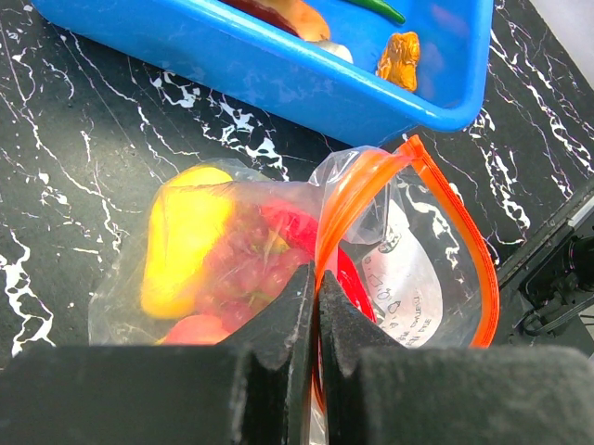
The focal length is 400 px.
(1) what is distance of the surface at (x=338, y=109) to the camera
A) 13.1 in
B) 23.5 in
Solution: A)
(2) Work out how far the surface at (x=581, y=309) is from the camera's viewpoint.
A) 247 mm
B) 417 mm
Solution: B)
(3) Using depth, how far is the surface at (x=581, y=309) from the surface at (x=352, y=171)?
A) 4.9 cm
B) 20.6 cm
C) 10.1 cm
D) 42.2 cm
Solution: D)
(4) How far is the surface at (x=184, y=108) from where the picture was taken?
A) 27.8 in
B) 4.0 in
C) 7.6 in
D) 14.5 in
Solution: D)
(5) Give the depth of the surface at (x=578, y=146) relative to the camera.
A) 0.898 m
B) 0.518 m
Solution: B)
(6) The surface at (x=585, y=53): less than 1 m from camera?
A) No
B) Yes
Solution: B)
